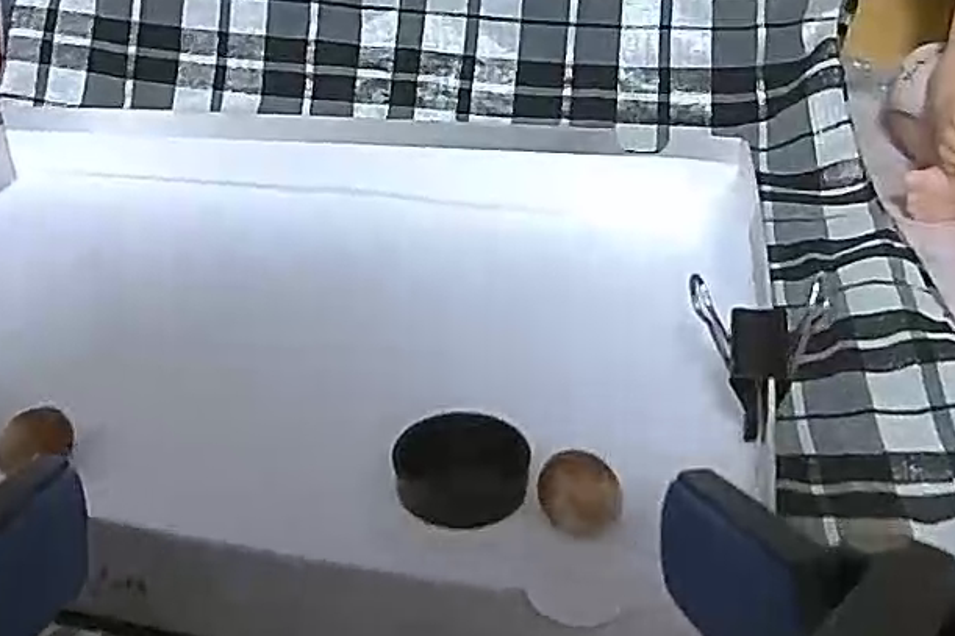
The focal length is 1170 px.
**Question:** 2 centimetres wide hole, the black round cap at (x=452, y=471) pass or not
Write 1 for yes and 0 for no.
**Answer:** 0

